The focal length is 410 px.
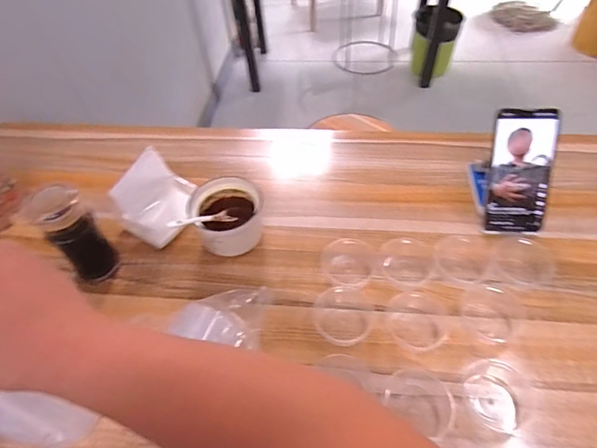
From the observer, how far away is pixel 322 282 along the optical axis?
1.732ft

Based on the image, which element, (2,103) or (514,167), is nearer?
(514,167)

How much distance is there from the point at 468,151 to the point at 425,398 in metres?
0.40

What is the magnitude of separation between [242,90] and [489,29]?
4.943ft

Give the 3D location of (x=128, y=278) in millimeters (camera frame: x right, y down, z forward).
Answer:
(-226, 72, 546)

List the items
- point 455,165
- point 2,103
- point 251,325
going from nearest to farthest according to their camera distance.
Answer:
1. point 251,325
2. point 455,165
3. point 2,103

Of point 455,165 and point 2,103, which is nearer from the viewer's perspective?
point 455,165

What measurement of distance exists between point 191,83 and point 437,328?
1.54 m

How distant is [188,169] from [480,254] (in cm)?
44.3

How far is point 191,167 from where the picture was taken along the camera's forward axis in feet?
2.12

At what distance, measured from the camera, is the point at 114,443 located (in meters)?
0.42

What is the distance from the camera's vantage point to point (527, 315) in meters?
0.47

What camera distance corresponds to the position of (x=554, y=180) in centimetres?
61.9

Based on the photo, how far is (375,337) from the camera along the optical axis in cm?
47.8

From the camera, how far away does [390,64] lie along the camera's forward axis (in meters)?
2.10

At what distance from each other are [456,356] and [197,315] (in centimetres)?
29.4

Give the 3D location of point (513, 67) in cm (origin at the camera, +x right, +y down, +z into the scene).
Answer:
(109.8, -79.6, 206.3)

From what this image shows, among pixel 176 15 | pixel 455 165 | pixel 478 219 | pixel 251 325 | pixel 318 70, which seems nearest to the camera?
pixel 251 325

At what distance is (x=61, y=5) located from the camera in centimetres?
109.7

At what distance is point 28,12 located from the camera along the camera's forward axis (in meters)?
0.99

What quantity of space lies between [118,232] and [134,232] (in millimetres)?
35

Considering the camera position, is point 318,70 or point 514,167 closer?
point 514,167

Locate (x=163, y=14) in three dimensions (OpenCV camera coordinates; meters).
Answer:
(-0.498, -0.771, 1.513)
